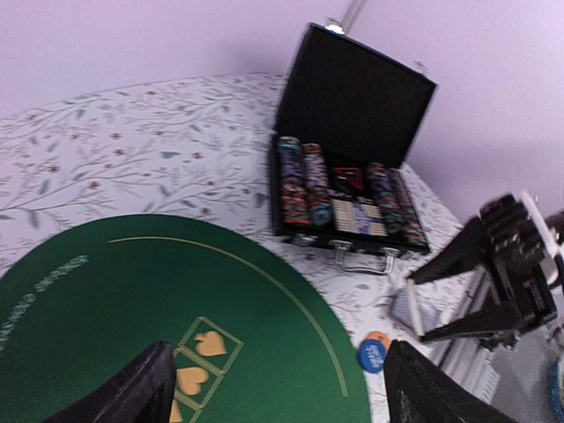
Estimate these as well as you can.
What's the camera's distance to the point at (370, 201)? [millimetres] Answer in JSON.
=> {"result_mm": 521}
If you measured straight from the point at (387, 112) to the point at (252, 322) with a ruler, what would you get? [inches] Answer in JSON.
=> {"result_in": 17.9}
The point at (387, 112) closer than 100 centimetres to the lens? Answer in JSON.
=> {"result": true}
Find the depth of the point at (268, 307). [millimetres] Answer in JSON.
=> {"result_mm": 350}
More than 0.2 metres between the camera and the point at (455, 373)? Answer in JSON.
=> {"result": true}
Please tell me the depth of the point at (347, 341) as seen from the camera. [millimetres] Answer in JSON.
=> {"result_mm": 357}
